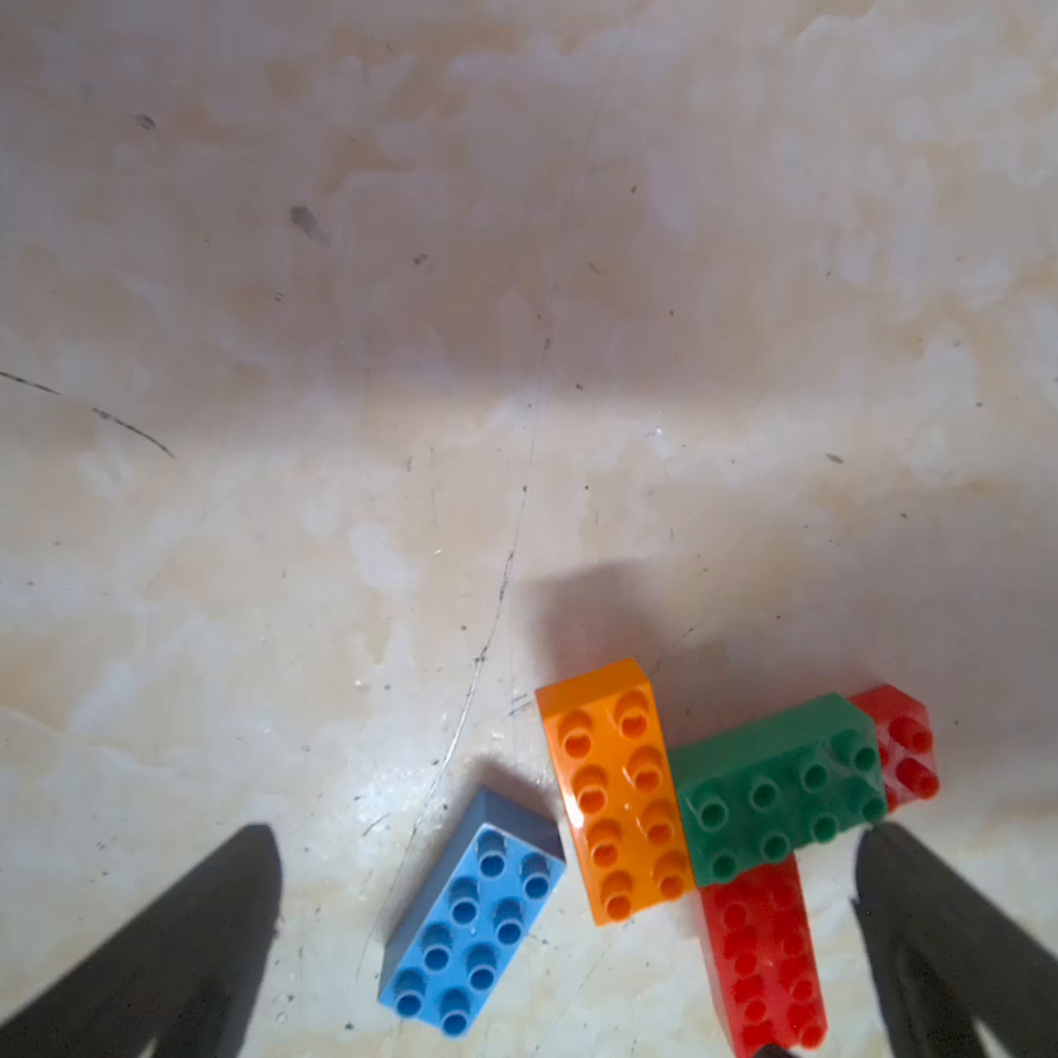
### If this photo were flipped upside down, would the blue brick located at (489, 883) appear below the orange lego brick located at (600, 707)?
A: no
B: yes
A

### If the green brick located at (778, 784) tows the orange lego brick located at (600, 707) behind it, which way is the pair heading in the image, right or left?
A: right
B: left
A

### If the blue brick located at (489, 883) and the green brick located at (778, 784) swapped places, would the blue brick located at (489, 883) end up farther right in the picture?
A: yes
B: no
A

